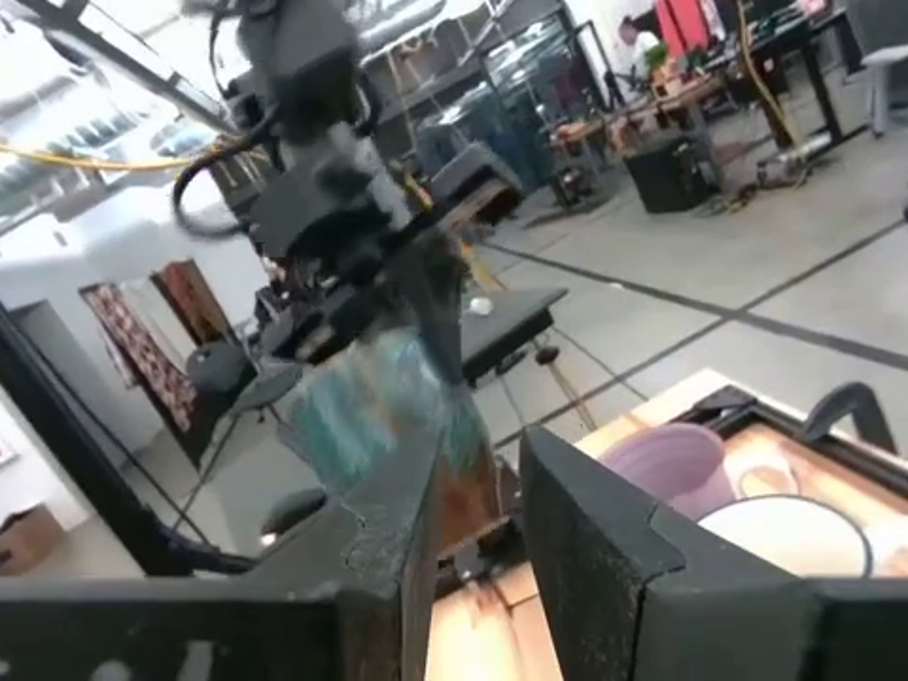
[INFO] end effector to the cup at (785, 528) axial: 14.1 centimetres
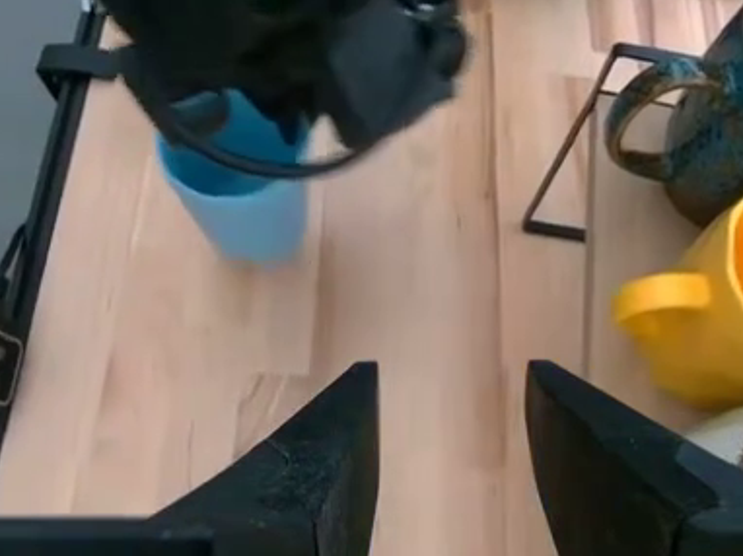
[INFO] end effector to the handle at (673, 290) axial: 12.9 centimetres
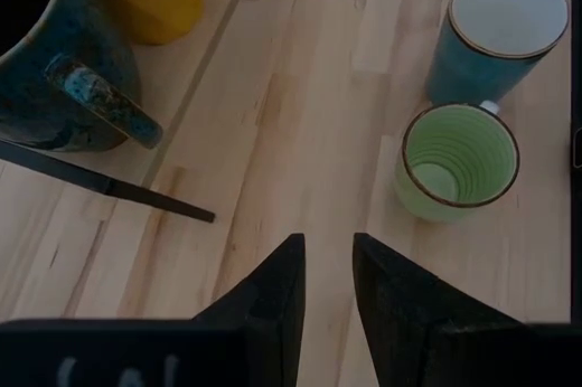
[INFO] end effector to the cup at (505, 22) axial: 23.0 centimetres
